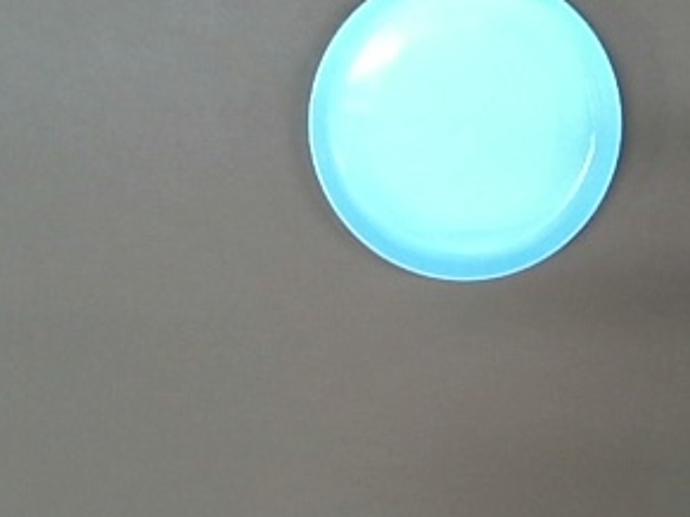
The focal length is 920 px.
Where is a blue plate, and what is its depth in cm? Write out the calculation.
Position in the image: (468, 110)
Edges: (309, 123), (620, 123)
Apparent size = 620 - 309 = 311 px
True size ~ 18.6 cm
Depth = focal length * true size / apparent size = 920 * 18.6 / 311 = 55.0 cm
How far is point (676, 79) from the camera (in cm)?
56.0
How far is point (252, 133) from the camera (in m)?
0.566
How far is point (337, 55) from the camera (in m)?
0.547
